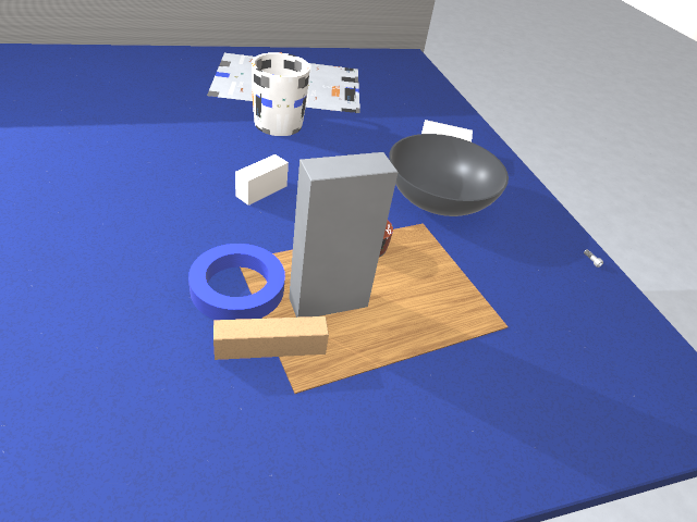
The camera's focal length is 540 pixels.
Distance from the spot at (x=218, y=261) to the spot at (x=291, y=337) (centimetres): 16.1
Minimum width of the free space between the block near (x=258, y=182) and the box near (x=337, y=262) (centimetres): 19.9
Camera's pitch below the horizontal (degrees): 42
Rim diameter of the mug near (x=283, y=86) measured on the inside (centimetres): 8.9
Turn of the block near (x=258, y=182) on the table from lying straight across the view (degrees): 49
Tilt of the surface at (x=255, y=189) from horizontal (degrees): 90
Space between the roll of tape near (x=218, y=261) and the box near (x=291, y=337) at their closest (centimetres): 2.5
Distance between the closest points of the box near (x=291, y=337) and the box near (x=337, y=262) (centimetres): 2.5
